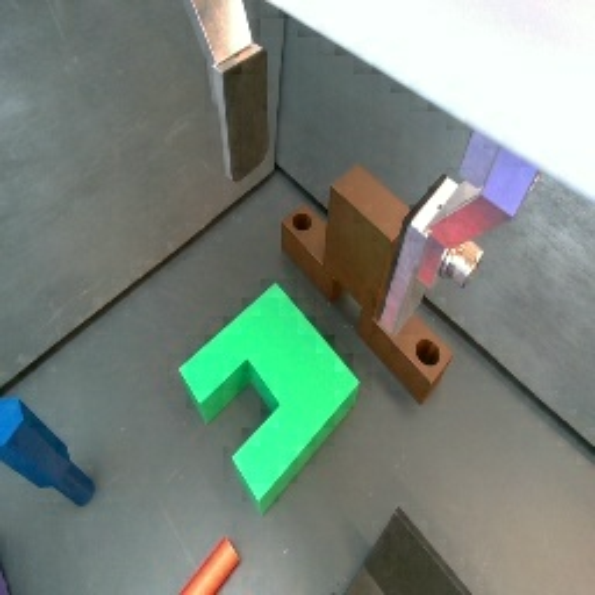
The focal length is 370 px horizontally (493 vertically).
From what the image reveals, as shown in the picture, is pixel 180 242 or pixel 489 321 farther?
pixel 180 242

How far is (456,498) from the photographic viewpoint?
0.882 feet

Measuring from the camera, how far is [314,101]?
0.410 m

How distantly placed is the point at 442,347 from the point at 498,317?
6.5 centimetres

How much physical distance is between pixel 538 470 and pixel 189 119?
388 millimetres

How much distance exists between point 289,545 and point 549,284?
25.8cm

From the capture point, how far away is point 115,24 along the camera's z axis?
0.323m

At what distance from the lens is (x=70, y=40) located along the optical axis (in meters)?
0.307

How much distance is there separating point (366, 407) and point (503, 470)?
0.109m

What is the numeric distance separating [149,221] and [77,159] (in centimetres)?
7.2

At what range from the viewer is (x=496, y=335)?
1.037 ft

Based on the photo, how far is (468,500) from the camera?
268 millimetres

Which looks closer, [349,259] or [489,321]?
[349,259]

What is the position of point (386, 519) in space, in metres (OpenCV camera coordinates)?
(0.070, 0.119, 0.262)

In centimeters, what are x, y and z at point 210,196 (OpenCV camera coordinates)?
(-8.5, -8.3, 38.7)

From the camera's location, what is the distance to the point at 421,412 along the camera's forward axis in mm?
300

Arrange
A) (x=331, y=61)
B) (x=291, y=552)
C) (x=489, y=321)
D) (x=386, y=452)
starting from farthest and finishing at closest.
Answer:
(x=331, y=61), (x=489, y=321), (x=386, y=452), (x=291, y=552)

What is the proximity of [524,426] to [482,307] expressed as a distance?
0.080m

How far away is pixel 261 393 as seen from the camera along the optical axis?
30.0cm

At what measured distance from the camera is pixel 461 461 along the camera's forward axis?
0.282m

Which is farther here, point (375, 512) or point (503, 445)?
point (503, 445)

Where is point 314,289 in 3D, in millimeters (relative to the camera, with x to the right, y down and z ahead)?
(24, -8, 357)

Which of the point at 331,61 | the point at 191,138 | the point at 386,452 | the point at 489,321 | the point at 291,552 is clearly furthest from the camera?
the point at 331,61
